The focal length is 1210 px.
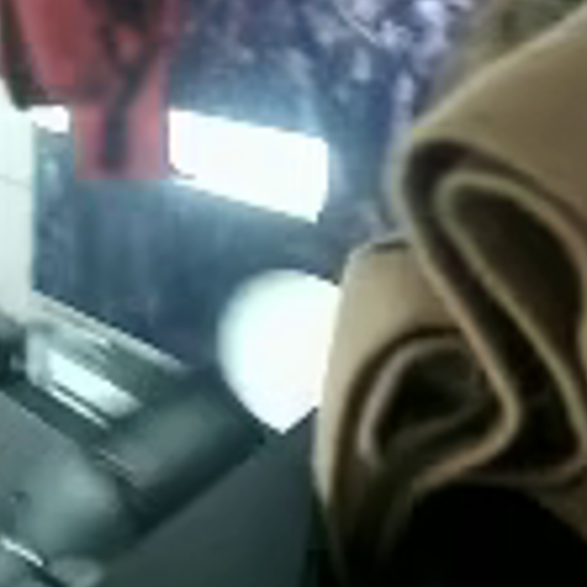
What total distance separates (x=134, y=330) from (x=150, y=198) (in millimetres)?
102

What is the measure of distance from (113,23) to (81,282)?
24.7 centimetres

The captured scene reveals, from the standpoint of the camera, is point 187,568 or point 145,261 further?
point 145,261

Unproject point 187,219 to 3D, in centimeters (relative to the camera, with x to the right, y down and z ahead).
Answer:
(-7.3, -5.1, 84.0)

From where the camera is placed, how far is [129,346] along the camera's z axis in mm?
919

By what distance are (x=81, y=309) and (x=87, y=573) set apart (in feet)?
0.682

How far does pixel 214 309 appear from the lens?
81.7cm

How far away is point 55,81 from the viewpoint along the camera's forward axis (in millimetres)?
816

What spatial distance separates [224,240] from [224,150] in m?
0.059

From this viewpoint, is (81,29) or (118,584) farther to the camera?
(81,29)

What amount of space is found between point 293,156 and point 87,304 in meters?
0.302

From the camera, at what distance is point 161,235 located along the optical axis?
34.39 inches

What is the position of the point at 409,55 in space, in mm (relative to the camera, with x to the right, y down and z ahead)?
(62, -128, 646)

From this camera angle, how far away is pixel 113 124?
84.8 cm

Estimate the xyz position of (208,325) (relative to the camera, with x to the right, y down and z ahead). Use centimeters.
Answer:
(-5.7, 2.2, 82.6)

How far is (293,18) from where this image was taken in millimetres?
731

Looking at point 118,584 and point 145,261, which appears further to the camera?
point 145,261

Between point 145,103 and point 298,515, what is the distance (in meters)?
0.745

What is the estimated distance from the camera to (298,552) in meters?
0.116

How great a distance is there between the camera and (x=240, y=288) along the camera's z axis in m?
0.790

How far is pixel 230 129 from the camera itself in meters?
0.794
